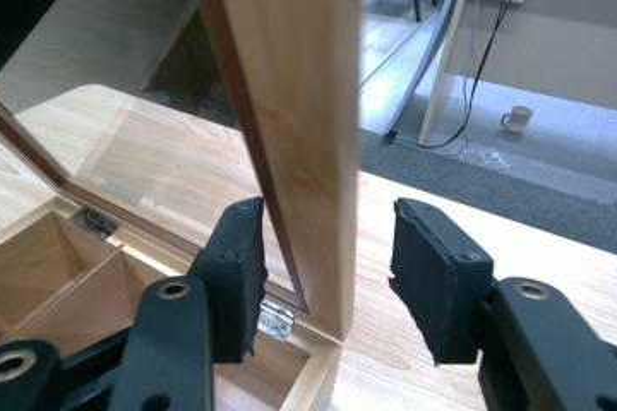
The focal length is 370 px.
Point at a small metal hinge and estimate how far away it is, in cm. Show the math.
Position in the image: (276, 322)
Endpoints: (266, 333), (282, 306)
Size in pixels = √((282 - 266)² + (333 - 306)²) = 31 px
Real size ≈ 1.6 cm
Depth = focal length × real size / size in pixels = 370 × 1.6 / 31 = 19.1 cm
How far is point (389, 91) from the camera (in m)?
2.03
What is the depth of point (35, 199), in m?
0.38
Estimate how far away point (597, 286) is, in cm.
30.8
